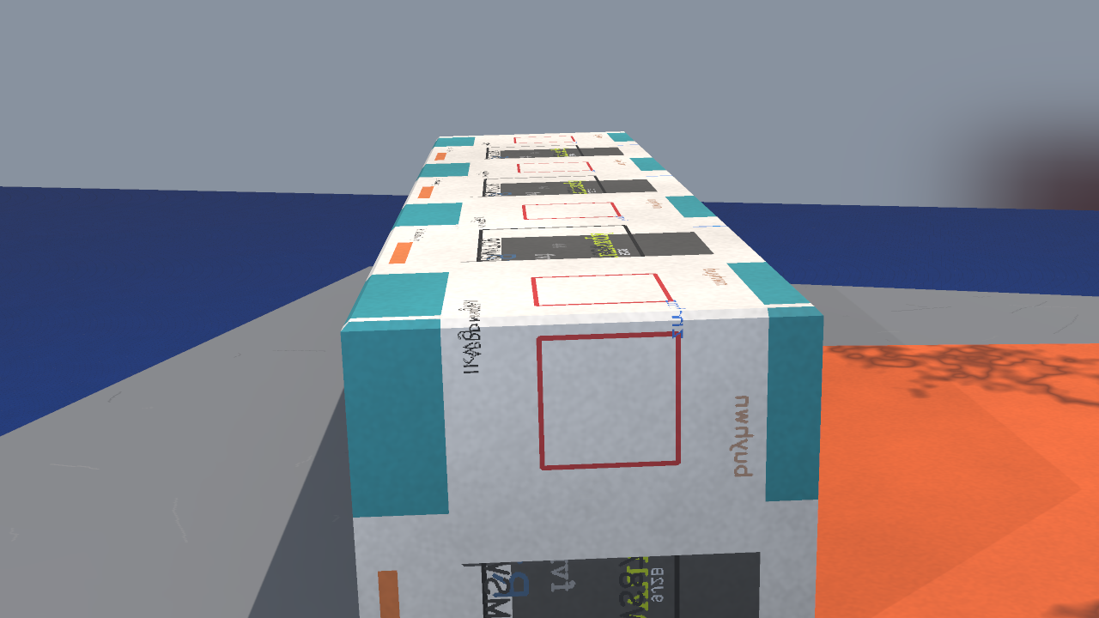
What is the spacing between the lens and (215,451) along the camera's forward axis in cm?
19.7

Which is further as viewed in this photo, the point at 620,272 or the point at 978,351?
the point at 978,351

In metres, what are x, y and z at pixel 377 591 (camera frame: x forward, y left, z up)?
(0.126, 0.018, -0.030)

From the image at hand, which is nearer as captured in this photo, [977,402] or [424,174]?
[977,402]

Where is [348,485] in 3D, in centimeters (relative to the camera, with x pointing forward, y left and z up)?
(18.2, 3.0, -2.7)

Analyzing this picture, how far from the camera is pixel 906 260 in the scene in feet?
11.186

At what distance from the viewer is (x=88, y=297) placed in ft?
10.502

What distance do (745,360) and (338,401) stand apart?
0.117 m

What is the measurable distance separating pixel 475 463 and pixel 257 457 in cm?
8.2

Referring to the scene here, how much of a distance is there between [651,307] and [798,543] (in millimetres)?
30

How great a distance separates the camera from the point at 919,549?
6.06 inches

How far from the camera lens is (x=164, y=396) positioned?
22.7 cm

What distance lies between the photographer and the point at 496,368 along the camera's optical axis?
0.121 meters

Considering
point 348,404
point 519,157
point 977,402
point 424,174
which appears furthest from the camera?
point 519,157

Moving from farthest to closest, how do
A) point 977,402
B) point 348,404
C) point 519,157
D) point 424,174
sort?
point 519,157 → point 424,174 → point 977,402 → point 348,404

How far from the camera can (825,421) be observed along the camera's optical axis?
202mm

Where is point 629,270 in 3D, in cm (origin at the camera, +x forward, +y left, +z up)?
(14.0, -0.9, 0.4)

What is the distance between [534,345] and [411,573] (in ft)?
0.091

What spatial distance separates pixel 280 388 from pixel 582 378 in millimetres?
122

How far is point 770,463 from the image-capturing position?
0.125 metres

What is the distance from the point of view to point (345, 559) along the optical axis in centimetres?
15.7
